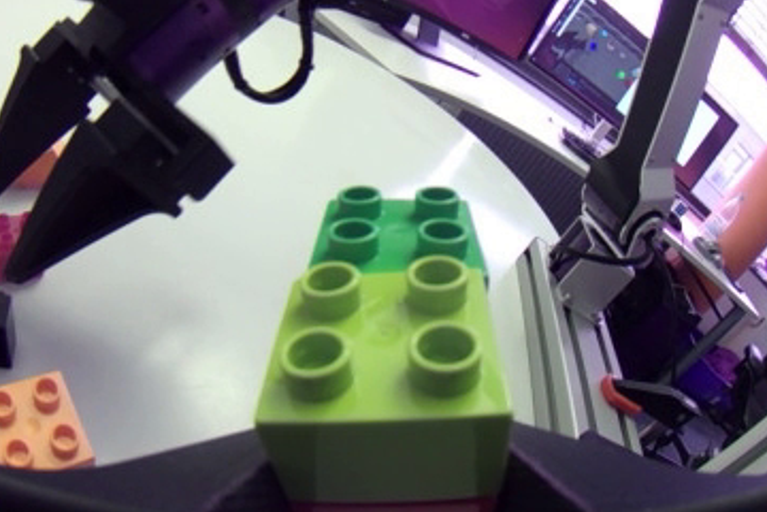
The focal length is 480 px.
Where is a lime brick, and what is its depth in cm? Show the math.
Position in the image: (384, 404)
Edge pixels: (266, 382), (502, 377)
Span in pixels = sqrt((502 - 266)**2 + (382 - 377)**2) = 236 px
Physical span ~ 3.5 cm
Distance from the camera = focal length * physical span / span in pixels = 480 * 3.5 / 236 = 7.1 cm
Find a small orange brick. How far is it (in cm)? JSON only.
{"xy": [35, 432], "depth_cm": 10.9}
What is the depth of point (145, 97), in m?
0.156
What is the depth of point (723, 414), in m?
1.631
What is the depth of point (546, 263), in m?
0.475
